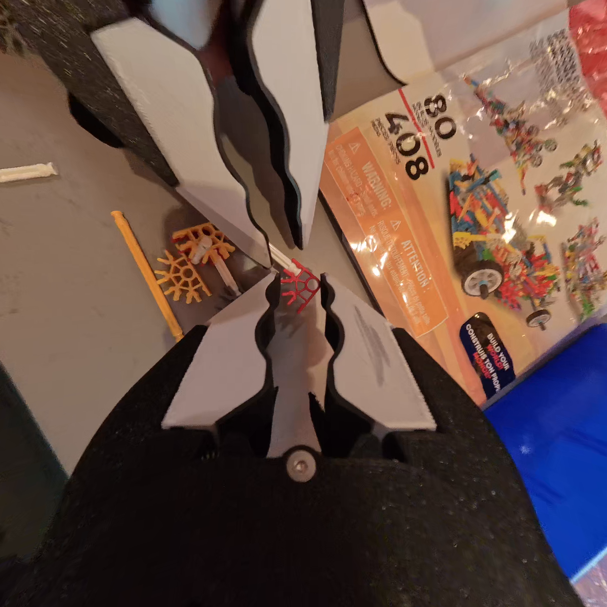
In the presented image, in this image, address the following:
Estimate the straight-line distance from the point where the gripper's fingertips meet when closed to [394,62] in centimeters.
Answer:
16.9

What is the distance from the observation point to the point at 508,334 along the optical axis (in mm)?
205

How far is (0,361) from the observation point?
0.492 feet

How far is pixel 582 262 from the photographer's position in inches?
8.75

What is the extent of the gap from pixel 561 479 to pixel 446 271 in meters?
0.139

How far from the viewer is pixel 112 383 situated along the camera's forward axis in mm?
163

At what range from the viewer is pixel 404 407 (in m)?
0.067

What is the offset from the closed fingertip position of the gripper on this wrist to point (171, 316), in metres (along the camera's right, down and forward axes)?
(-0.085, 0.023, 0.010)

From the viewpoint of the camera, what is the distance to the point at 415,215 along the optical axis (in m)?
0.179

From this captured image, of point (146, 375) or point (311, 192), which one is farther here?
point (311, 192)

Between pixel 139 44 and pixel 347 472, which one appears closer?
pixel 347 472

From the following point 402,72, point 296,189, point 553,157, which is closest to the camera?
point 296,189

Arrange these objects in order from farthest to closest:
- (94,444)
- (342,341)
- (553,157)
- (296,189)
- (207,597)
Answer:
(553,157)
(296,189)
(342,341)
(94,444)
(207,597)

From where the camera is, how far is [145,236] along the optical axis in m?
0.160

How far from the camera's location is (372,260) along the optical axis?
0.178 m

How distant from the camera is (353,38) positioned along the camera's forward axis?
17.4 centimetres

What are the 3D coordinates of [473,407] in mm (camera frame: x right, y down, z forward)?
(45, 28, 67)

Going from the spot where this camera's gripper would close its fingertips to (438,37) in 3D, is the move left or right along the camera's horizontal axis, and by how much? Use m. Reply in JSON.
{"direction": "right", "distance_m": 0.097}

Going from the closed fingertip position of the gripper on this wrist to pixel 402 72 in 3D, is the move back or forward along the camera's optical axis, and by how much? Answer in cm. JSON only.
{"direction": "forward", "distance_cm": 2.8}

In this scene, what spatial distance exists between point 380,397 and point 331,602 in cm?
4.1

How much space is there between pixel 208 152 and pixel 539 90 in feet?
0.889

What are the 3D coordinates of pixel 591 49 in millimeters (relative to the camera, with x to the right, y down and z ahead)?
(234, -206, 206)

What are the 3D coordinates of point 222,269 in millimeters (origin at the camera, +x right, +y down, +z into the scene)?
(-53, -22, 166)

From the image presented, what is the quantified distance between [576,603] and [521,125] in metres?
0.278

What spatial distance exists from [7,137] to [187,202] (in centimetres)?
9.7

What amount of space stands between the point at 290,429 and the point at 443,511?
158 mm

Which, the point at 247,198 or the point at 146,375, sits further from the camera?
the point at 247,198
